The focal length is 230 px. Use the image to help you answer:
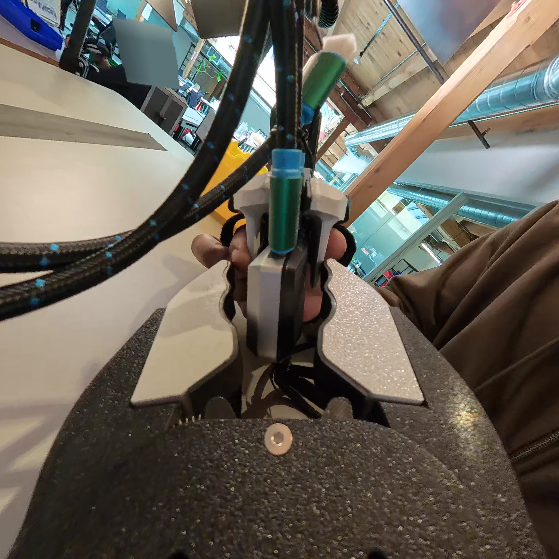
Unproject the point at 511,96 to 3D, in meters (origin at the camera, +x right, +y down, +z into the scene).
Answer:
(1.643, -1.300, 1.664)

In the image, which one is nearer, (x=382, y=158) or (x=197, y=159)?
(x=197, y=159)

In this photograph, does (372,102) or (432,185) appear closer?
(432,185)

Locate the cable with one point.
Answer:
(91, 259)

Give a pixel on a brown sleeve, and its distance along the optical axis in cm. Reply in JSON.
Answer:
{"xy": [484, 302], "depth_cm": 30.2}

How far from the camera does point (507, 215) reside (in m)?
2.586

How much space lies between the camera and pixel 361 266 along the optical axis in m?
4.217

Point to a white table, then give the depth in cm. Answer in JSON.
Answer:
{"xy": [60, 211], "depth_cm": 18.7}

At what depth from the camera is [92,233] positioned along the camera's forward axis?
7.61 inches

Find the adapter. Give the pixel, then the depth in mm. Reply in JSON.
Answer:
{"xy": [266, 302], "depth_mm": 98}

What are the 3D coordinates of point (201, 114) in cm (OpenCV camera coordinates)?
(-147.6, -312.1, 444.6)

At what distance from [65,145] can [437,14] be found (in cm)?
224.1

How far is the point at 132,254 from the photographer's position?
0.063 m

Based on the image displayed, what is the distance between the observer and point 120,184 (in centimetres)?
27.6

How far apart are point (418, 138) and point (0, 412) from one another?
6.630 feet

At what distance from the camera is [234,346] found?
0.075 meters

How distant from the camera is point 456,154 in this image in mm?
3354

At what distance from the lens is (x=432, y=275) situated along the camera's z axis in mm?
374

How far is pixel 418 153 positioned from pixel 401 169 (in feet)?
0.427

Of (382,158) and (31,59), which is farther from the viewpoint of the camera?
(382,158)

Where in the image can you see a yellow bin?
(229,162)

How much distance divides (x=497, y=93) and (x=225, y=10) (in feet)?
7.720
